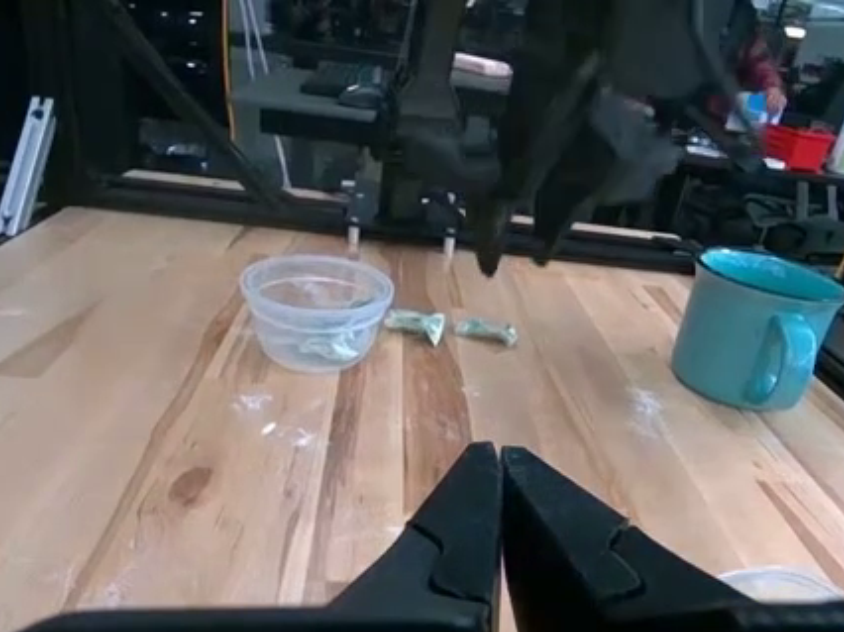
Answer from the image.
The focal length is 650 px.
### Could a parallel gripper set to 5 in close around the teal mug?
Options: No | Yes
Yes

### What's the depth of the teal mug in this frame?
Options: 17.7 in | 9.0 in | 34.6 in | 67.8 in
17.7 in

